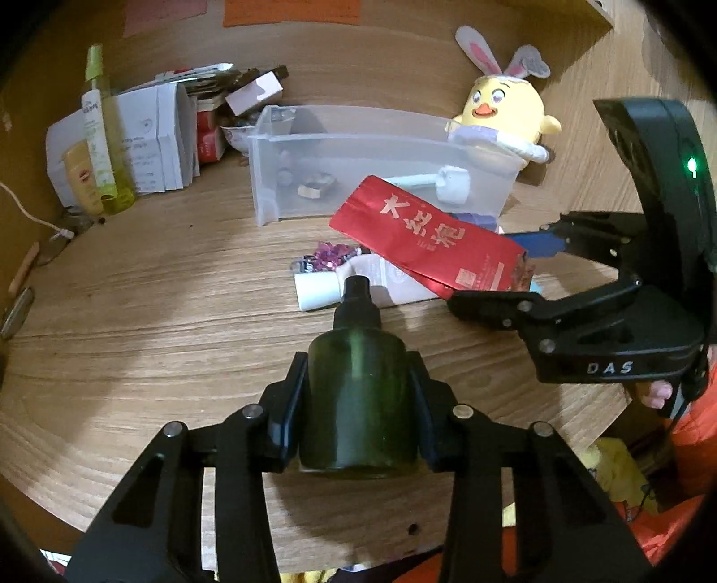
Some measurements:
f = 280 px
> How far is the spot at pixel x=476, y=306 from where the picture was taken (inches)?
Roughly 5.4 in.
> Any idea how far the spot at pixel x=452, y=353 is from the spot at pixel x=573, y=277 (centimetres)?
Roughly 18.5 cm.
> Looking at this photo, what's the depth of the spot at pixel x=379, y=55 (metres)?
Roughly 0.328 m.
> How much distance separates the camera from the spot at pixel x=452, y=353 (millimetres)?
Roughly 149 mm.
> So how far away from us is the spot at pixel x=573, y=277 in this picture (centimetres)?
Roughly 21.8 cm.
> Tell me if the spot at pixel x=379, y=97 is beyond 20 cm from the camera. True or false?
True.
